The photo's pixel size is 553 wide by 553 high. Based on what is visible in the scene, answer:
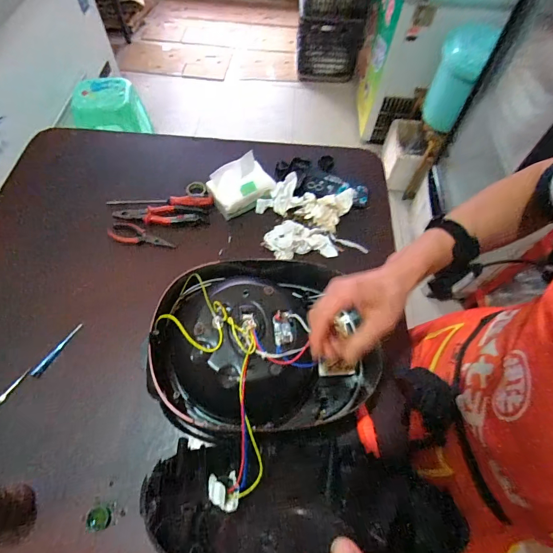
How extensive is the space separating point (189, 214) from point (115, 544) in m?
0.619

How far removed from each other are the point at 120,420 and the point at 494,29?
6.352 ft

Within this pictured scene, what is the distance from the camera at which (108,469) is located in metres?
0.567

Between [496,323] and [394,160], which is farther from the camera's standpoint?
[394,160]

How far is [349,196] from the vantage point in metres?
0.849

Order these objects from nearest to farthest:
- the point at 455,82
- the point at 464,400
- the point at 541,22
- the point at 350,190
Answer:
the point at 464,400 → the point at 350,190 → the point at 541,22 → the point at 455,82

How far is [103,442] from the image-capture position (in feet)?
1.939

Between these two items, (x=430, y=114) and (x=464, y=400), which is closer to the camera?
(x=464, y=400)

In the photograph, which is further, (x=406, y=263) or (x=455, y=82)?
(x=455, y=82)

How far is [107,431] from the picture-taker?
59.9cm

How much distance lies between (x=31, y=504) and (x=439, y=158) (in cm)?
181.8

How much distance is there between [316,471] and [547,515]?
0.274 metres

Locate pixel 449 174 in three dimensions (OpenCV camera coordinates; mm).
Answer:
(840, -495, 1668)

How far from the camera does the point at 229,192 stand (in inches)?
30.45

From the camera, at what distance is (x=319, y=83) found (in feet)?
7.929

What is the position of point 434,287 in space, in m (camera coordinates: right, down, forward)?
(0.215, 0.015, 0.467)

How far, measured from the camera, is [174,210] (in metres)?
0.798

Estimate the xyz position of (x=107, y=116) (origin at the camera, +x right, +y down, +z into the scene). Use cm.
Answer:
(-75.2, -71.2, 152.9)

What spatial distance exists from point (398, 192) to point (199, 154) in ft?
3.966

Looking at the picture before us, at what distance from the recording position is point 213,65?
2.320m

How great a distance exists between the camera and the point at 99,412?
24.18 inches

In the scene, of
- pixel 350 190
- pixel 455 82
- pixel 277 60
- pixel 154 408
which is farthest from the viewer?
pixel 277 60

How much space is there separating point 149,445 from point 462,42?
1890 millimetres
